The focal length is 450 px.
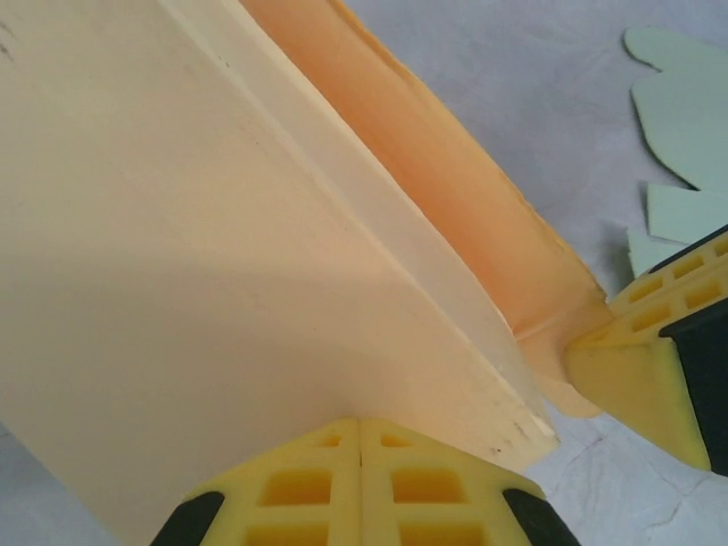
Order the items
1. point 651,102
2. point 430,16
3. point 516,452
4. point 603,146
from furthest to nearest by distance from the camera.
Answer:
point 651,102 → point 603,146 → point 430,16 → point 516,452

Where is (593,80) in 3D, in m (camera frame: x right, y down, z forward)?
(0.156, -0.129, 0.293)

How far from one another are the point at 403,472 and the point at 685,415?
0.243 ft

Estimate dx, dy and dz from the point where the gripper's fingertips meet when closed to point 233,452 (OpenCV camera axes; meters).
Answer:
(-0.029, 0.006, 0.010)

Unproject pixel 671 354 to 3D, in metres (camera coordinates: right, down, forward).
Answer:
(0.069, 0.018, 0.098)

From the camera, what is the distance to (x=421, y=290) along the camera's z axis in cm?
8.6

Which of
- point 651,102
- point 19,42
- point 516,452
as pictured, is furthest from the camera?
point 651,102

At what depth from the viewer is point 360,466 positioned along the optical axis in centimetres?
7.0

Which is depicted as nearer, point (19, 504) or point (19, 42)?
point (19, 42)

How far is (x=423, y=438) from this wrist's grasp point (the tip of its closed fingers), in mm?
18

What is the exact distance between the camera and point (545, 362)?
13.6 cm

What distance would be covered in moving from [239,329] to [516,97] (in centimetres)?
23.7

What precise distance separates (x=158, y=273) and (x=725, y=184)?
377 mm

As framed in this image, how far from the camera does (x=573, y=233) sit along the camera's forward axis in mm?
246

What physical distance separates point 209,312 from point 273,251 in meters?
0.019

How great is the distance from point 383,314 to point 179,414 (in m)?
0.053

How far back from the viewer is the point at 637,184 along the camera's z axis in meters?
0.278

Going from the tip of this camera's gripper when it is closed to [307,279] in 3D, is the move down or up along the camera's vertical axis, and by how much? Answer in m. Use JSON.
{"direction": "up", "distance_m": 0.034}

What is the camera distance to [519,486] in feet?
0.210

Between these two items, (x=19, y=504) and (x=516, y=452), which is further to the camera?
(x=19, y=504)

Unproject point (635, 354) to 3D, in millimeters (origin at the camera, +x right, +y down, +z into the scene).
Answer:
(66, 19, 105)

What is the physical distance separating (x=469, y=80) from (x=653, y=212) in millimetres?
142

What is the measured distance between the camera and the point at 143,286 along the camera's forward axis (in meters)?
0.089

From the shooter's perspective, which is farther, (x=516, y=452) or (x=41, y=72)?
(x=516, y=452)

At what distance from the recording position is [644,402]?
10.9 centimetres

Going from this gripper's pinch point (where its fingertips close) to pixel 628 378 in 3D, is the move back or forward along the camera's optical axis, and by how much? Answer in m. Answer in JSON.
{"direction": "forward", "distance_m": 0.018}

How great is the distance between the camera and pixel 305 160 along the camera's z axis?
78 millimetres
